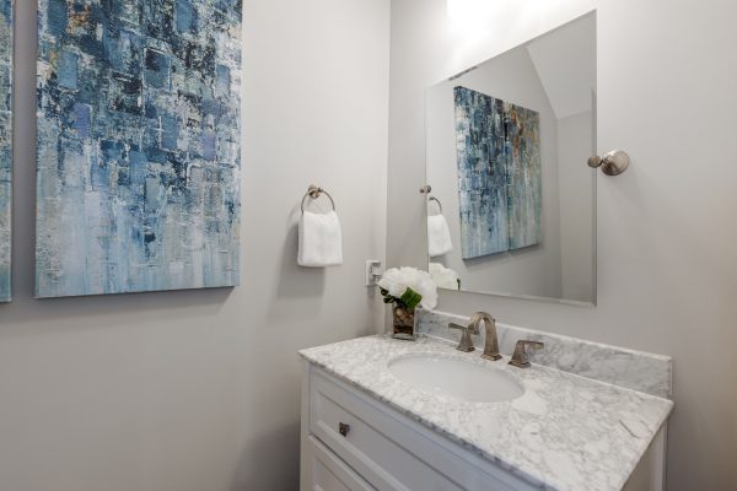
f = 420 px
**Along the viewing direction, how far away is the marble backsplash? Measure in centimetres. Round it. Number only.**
134

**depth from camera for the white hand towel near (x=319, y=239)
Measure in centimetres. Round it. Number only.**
167

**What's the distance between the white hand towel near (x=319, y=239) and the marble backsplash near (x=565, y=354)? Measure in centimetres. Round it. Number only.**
96

